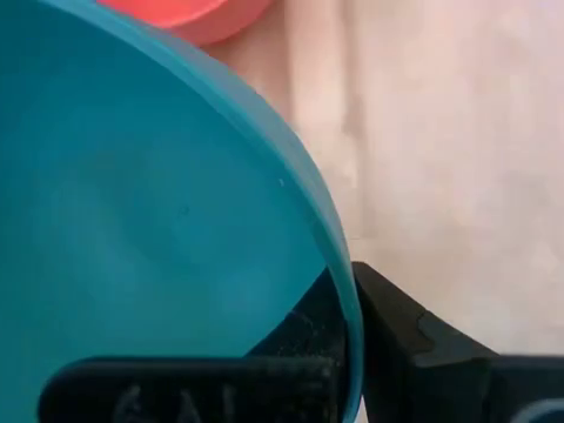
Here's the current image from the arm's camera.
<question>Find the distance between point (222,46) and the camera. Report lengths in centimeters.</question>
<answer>approximately 30.2 centimeters</answer>
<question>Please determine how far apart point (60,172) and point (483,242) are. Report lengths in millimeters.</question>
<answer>approximately 232 millimeters</answer>
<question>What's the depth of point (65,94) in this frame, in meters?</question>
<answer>approximately 0.114 meters</answer>
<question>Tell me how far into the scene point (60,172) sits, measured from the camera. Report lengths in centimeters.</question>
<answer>approximately 12.8 centimeters</answer>
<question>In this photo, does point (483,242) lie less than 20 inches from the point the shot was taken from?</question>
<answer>yes</answer>
